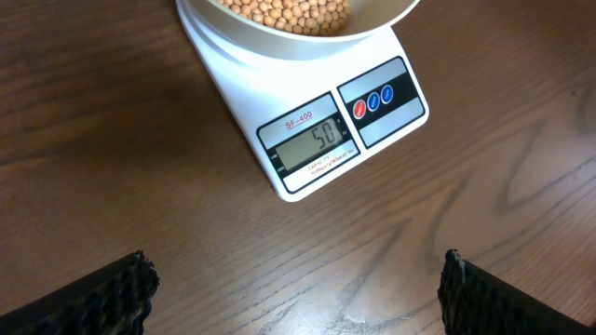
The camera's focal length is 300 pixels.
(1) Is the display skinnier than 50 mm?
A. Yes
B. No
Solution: A
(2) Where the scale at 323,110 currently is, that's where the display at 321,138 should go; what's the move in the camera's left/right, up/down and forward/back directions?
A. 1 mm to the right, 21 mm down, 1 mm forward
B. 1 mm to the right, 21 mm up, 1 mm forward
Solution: B
